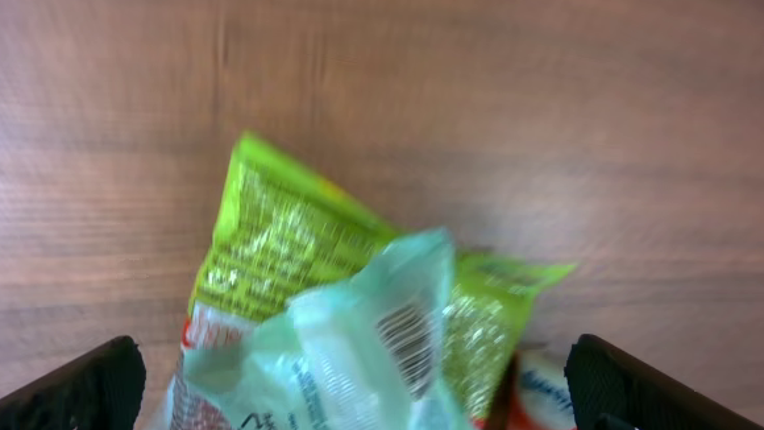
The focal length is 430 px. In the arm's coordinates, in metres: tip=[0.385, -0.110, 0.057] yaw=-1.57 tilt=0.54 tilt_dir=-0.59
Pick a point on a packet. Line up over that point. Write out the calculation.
Packet: at (328, 379)
Going straight down, the gripper lands at: (324, 326)
Offset right in the image ≈ 0.001 m
Offset up in the image ≈ -0.015 m
Image right, in the arm's axes = (cos(yaw), sin(yaw)) = (cos(-1.57), sin(-1.57)) = (0.001, -1.000)
Image up, in the arm's axes = (-sin(yaw), cos(yaw)) = (1.000, 0.001)
Move = offset right * image right + offset up * image up = 0.001 * (0.001, -1.000) + (-0.015) * (1.000, 0.001) = (-0.015, -0.001) m
Goal = tip + move = (0.385, -0.110) + (-0.015, -0.001) = (0.370, -0.111) m
Length of the move = sqrt((-0.015)^2 + (-0.001)^2) = 0.015 m
Already lined up (within 0.02 m)? 0.015 < 0.02, so yes
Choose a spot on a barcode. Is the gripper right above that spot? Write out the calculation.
Barcode: at (405, 327)
Going straight down, the gripper lands at: (324, 326)
Offset right in the image ≈ 0.023 m
Offset up in the image ≈ -0.001 m
Image right, in the arm's axes = (cos(yaw), sin(yaw)) = (cos(-1.57), sin(-1.57)) = (0.001, -1.000)
Image up, in the arm's axes = (-sin(yaw), cos(yaw)) = (1.000, 0.001)
Move = offset right * image right + offset up * image up = 0.023 * (0.001, -1.000) + (-0.001) * (1.000, 0.001) = (-0.001, -0.023) m
Goal = tip + move = (0.385, -0.110) + (-0.001, -0.023) = (0.384, -0.133) m
Length of the move = sqrt((-0.001)^2 + (-0.023)^2) = 0.023 m
Lined up (within 0.02 m)? 0.023 >= 0.02, so no
